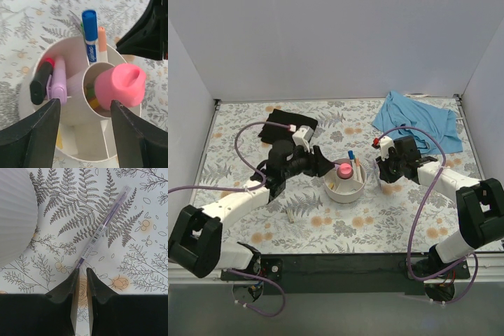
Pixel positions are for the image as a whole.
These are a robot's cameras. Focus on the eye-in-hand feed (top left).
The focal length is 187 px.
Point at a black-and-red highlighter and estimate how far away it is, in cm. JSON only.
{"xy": [39, 86], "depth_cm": 16.2}
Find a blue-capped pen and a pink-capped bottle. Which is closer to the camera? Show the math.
Blue-capped pen: at (90, 31), depth ~ 19.9 cm
Pink-capped bottle: at (121, 84), depth ~ 16.4 cm
Depths: 16.4 < 19.9
Closer to the camera: pink-capped bottle
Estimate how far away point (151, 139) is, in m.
0.071
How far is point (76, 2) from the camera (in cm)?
37.1
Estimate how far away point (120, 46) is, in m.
0.325
